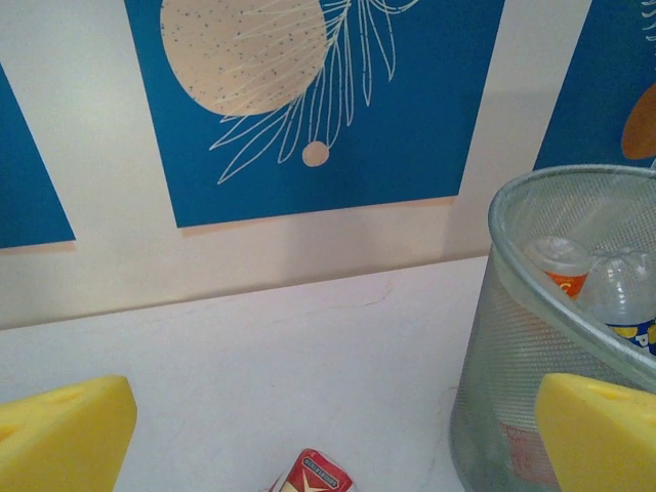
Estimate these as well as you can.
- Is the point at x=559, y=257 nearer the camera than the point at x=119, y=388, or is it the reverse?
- The point at x=119, y=388
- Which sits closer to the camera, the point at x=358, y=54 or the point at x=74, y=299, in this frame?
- The point at x=358, y=54
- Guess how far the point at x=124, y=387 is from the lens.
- 9.2cm
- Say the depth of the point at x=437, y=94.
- 51.9cm
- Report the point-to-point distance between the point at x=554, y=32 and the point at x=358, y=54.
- 26.2cm
